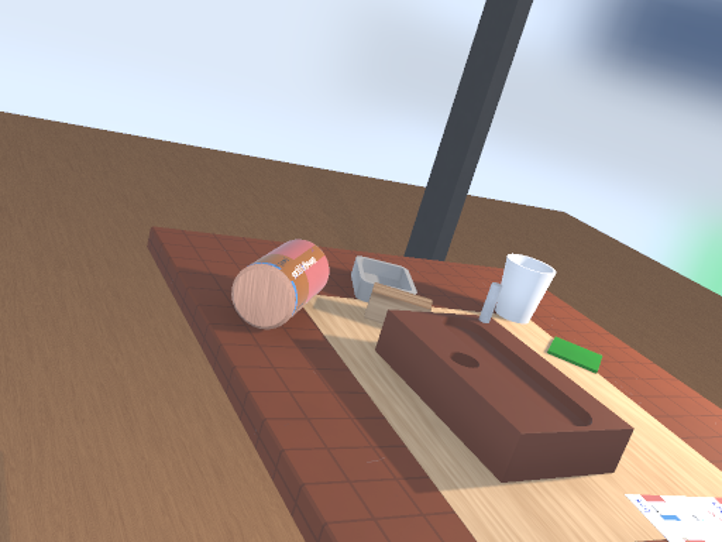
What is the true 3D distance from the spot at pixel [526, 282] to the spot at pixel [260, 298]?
~38.2 centimetres
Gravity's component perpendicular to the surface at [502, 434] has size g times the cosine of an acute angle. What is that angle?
~90°
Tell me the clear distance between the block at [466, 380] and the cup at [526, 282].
~14.8 centimetres
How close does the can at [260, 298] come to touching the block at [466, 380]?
~8.1 centimetres
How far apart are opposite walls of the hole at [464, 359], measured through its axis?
~2.9 centimetres
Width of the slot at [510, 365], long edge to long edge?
~5.1 centimetres
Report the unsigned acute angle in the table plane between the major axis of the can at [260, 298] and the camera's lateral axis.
~75°
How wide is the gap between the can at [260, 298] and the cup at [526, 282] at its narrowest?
~26.2 centimetres
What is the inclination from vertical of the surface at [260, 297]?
~0°
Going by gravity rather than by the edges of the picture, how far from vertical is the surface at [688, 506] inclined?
~90°
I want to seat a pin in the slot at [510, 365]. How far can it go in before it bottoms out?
~1.0 centimetres
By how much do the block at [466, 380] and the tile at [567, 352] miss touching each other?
~11.5 centimetres
